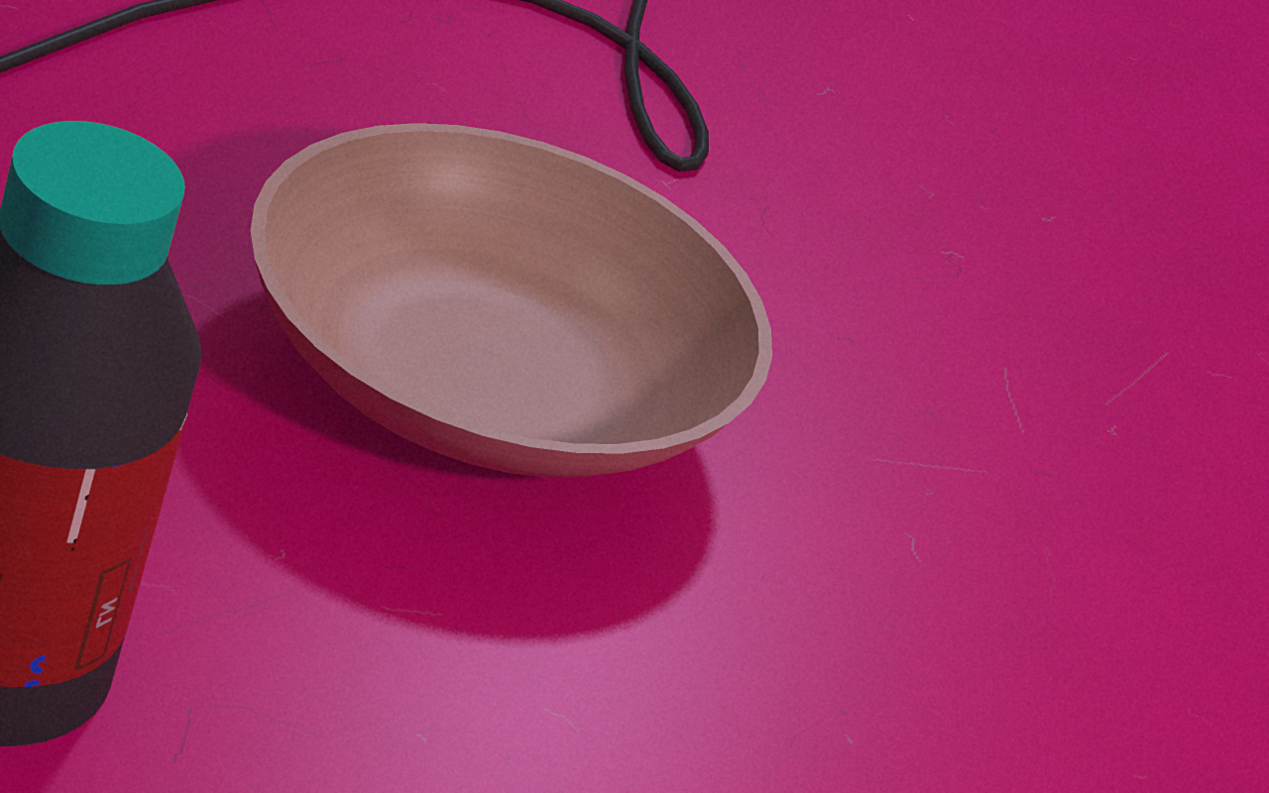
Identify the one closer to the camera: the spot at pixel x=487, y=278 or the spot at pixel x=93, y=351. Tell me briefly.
The spot at pixel x=93, y=351.
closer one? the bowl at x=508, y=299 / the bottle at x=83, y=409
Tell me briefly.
the bottle
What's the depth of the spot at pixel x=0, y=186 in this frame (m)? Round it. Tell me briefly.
Depth: 0.86 meters.
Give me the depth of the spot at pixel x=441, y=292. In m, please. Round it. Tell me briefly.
0.87 meters, roughly.
